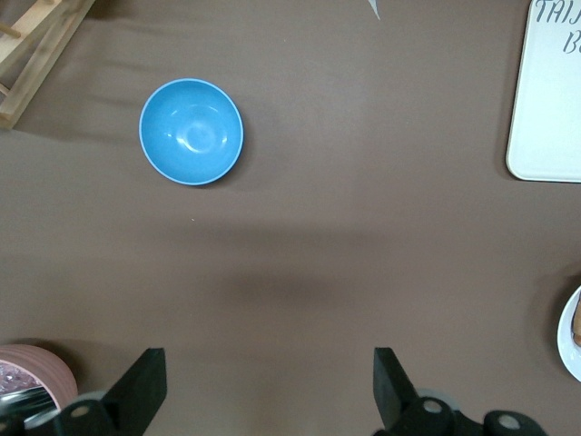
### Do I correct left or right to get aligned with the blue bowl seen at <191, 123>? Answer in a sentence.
The lateral correction needed for the blue bowl seen at <191, 123> is to the left.

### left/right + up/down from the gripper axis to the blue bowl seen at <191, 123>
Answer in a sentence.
To center the blue bowl seen at <191, 123> on the tool axis, the gripper moves 5.3 inches to the left and 6.7 inches up.

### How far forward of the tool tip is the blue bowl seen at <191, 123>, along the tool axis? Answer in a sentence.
The along-axis distance from the fingertips to the blue bowl seen at <191, 123> works out to 13.5 inches.

